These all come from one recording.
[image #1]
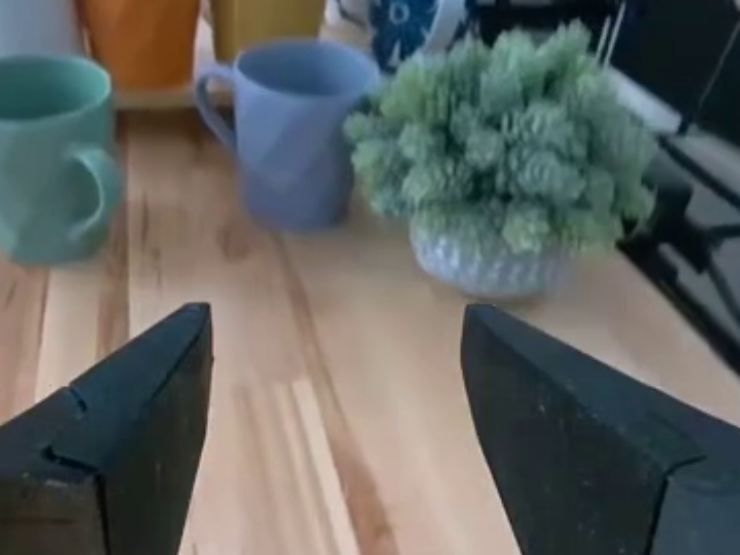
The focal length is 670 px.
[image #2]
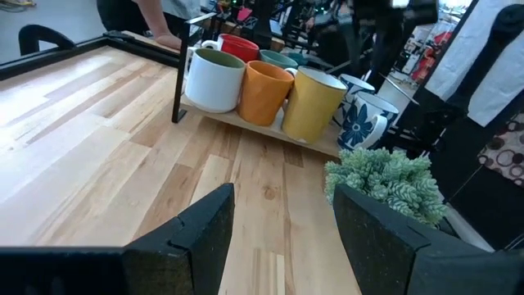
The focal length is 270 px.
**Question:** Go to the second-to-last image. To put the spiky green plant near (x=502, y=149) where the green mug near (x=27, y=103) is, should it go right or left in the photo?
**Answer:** left

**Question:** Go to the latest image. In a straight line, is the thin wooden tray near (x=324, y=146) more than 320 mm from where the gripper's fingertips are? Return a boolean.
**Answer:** true

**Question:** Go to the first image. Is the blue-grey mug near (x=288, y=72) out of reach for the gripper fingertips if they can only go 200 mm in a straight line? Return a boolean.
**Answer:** true

